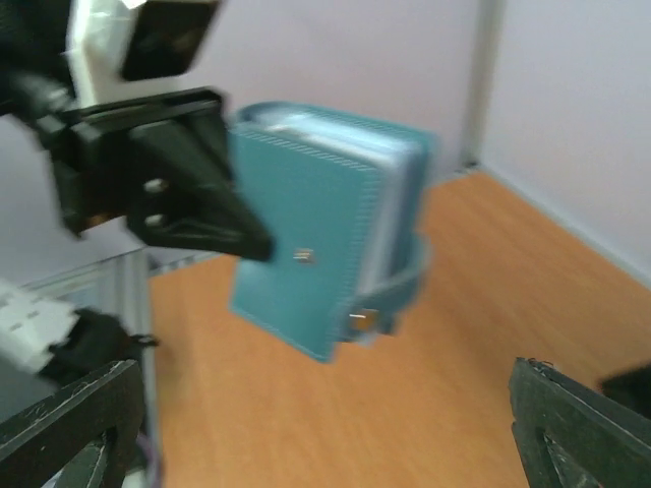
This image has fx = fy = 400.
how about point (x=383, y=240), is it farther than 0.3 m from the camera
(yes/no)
No.
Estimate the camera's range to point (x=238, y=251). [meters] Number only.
0.192
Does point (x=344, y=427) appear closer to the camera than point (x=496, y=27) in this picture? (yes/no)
Yes.
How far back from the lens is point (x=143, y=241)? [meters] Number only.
0.209
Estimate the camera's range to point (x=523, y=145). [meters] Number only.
0.759
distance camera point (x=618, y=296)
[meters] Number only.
0.569
